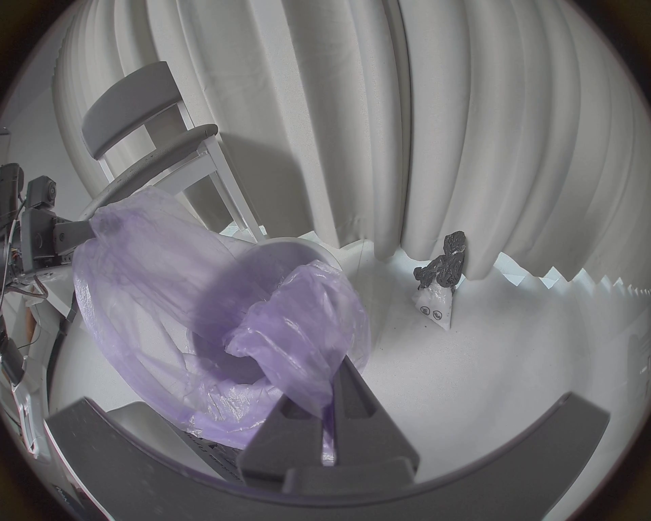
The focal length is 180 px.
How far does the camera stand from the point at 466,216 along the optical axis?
0.31 metres

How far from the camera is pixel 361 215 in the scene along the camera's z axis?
0.49m

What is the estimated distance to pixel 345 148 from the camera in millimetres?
346

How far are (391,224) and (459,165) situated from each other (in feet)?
0.64

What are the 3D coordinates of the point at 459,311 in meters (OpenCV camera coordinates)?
(0.337, 0.127, 0.364)

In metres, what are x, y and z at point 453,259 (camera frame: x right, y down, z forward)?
(0.233, -0.004, 0.277)

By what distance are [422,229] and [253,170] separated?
462 millimetres

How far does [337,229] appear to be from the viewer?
49.2 cm

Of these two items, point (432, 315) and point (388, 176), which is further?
point (432, 315)

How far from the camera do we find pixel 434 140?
240mm

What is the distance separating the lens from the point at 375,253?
48.3 centimetres

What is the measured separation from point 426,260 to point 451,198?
0.19 meters

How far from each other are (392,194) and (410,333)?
1.021 ft

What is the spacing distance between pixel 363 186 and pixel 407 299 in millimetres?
309

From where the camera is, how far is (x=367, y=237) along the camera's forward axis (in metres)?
0.55

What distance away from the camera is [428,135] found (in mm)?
242

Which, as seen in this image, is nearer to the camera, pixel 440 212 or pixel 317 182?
pixel 440 212

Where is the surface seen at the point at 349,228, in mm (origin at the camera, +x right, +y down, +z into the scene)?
(70, -97, 507)

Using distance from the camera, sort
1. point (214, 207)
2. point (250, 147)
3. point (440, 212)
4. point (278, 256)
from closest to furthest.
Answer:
point (278, 256)
point (440, 212)
point (250, 147)
point (214, 207)

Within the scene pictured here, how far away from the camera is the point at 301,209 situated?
56.1cm

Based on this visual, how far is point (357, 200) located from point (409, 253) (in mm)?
205

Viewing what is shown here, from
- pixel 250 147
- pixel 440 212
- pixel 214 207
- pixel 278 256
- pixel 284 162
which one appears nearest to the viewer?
pixel 278 256

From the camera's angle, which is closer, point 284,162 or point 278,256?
point 278,256
